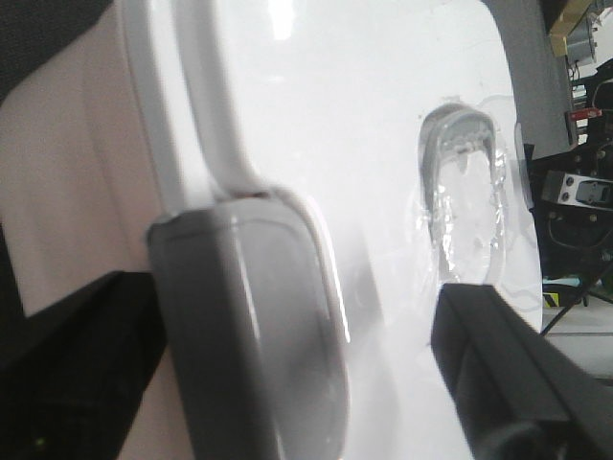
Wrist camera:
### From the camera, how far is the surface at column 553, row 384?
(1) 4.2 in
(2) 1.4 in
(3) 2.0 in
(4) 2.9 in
4

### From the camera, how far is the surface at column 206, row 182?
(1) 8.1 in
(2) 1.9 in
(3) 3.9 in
3

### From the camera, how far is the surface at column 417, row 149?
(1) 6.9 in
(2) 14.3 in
1

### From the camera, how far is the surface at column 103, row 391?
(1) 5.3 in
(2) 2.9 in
2

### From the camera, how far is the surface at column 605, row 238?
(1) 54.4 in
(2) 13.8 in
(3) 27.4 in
2

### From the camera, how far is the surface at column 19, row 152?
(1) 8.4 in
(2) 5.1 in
2

